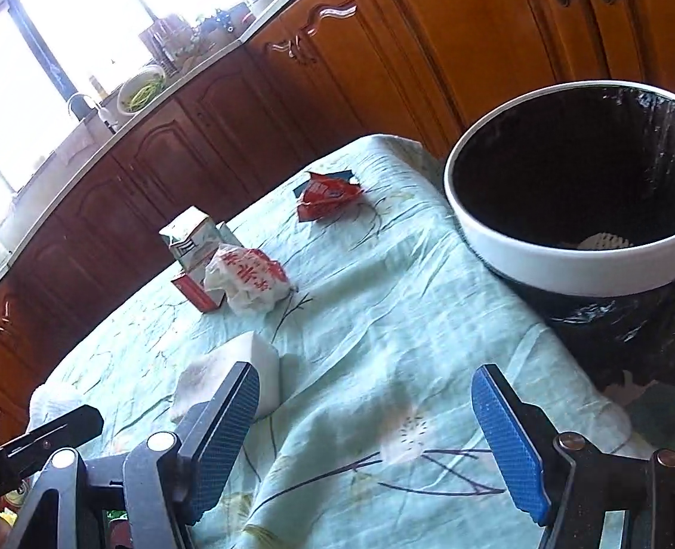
The black plastic bag at pixel (x=623, y=159) and the brown wooden cabinets at pixel (x=474, y=10): distance, in cm? Tell me briefly.
Somewhere around 42.6 cm.
what is distance between point (x=646, y=324) and point (x=434, y=71)
(Unit: cm) Answer in a sentence.
They're about 71.3 cm apart.
Can you tell me whether the black plastic bag at pixel (x=623, y=159) or the brown wooden cabinets at pixel (x=474, y=10) is closer to the camera? Answer in a sentence.
That would be the black plastic bag.
distance point (x=563, y=49) and point (x=85, y=397)
(Unit: cm) Tell me briefly.
Close to 85.0 cm.
How far into the scene is point (x=646, y=324), counting from the camera, in cm? Answer in a sentence.
Its depth is about 13.0 cm.
How far is point (x=634, y=467) from where the picture was taken, in cm? Tell me briefly.
About 5.6 cm from the camera.
How much deeper does point (x=326, y=44) sit in the image than point (x=563, y=49), in cm? Tell me briefly.
49.1 cm, approximately.
